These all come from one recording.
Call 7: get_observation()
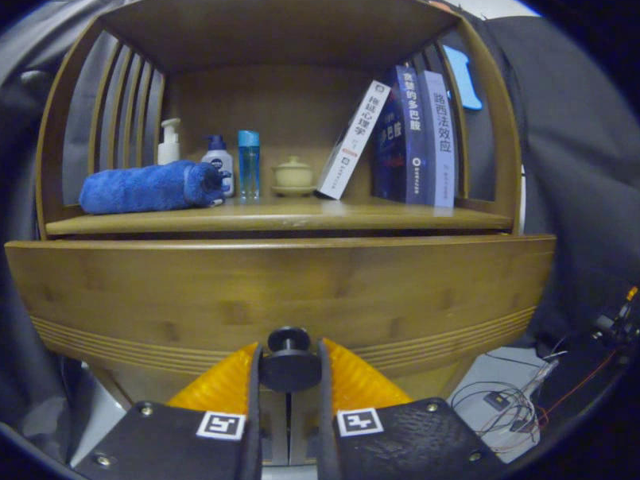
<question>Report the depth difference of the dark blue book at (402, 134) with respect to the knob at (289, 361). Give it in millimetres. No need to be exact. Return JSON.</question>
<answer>{"value_mm": 235}</answer>
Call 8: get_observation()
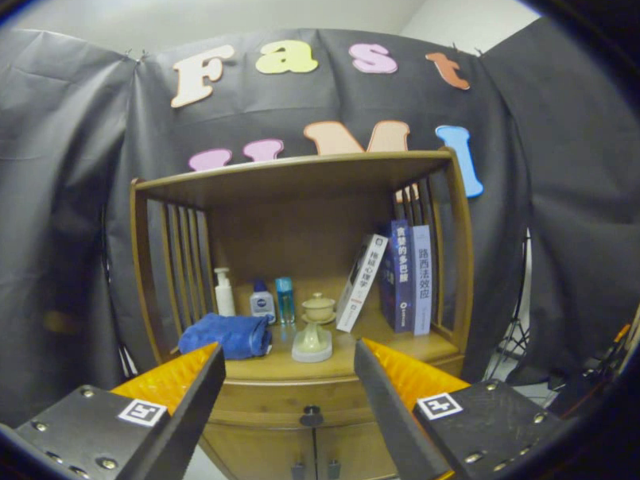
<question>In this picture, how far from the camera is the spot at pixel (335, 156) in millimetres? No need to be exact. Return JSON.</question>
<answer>{"value_mm": 360}</answer>
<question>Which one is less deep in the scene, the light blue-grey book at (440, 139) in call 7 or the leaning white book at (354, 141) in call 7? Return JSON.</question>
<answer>{"value": "light blue-grey book"}</answer>
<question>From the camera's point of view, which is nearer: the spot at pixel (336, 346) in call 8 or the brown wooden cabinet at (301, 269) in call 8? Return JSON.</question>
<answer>{"value": "spot at pixel (336, 346) in call 8"}</answer>
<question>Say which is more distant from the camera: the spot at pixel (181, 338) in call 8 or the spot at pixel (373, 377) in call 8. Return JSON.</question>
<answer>{"value": "spot at pixel (181, 338) in call 8"}</answer>
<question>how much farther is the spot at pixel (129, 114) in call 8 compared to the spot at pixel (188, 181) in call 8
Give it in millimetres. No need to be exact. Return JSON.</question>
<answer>{"value_mm": 296}</answer>
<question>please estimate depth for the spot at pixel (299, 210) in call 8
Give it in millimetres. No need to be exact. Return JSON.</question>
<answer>{"value_mm": 704}</answer>
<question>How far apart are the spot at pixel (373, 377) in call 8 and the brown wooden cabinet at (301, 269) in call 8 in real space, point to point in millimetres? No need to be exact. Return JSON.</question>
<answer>{"value_mm": 597}</answer>
